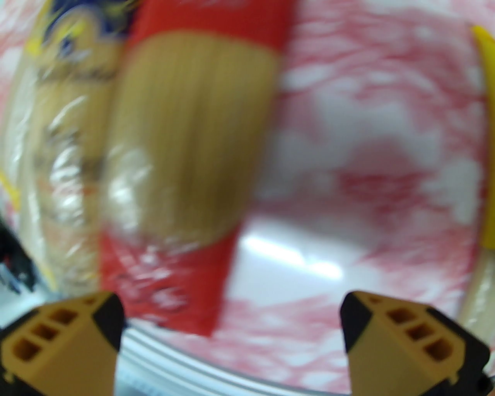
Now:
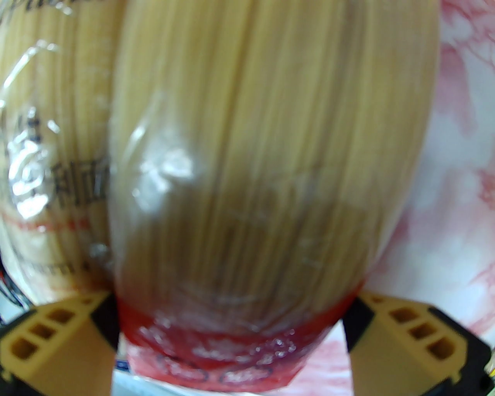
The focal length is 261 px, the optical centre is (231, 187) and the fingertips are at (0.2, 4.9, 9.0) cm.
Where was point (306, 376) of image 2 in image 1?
[230, 338]
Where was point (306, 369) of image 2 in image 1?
[229, 330]
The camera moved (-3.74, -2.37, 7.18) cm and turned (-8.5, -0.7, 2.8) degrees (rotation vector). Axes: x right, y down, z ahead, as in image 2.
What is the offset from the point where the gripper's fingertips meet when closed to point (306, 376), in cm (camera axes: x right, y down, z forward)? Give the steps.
In image 1: (230, 338)
Lens distortion: too large to triangulate
Depth by eye ≈ 11.6 cm
Right of the camera ≈ 4.5 cm
Down from the camera ≈ 11.2 cm
From the fingertips = (right, down, depth) - fingertips = (4.5, 11.2, 11.6) - (0.2, 4.9, 9.0) = (4.3, 6.3, 2.6) cm
Between the fingers? no
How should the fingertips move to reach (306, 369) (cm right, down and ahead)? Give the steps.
In image 1: (229, 330)
Lens distortion: too large to triangulate
Depth by eye ≈ 11.3 cm
Right of the camera ≈ 4.3 cm
Down from the camera ≈ 10.3 cm
From the fingertips = (right, down, depth) - fingertips = (4.3, 10.3, 11.3) - (0.2, 4.9, 9.0) = (4.1, 5.4, 2.3) cm
Between the fingers? no
